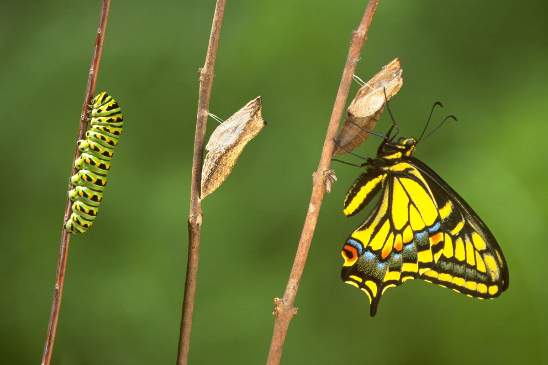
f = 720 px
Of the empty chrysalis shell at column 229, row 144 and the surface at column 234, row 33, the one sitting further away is the surface at column 234, row 33.
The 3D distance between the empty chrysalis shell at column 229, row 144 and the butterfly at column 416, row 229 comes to 0.070 meters.
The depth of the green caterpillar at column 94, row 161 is 0.175 meters.
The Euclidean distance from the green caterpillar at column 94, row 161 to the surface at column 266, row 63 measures 0.098 meters.
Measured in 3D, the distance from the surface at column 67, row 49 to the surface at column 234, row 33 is 0.058 meters.
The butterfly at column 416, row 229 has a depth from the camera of 0.202 meters.
